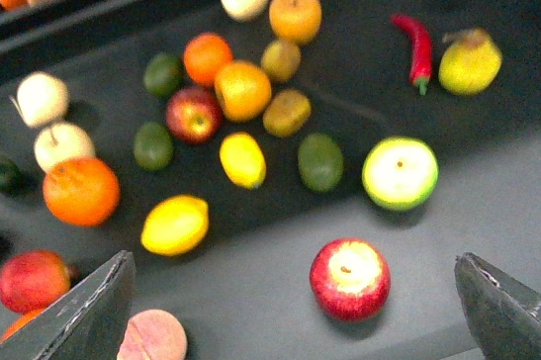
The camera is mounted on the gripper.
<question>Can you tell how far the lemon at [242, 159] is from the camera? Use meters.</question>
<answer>0.544 m</answer>
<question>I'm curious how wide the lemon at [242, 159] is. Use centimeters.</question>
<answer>6.0 cm</answer>
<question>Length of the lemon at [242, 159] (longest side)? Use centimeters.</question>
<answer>8.8 cm</answer>
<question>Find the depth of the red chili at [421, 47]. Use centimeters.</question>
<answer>61.4 cm</answer>
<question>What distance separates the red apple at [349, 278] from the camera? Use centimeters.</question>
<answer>40.8 cm</answer>
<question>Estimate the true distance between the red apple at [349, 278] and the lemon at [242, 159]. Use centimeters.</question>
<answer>22.1 cm</answer>
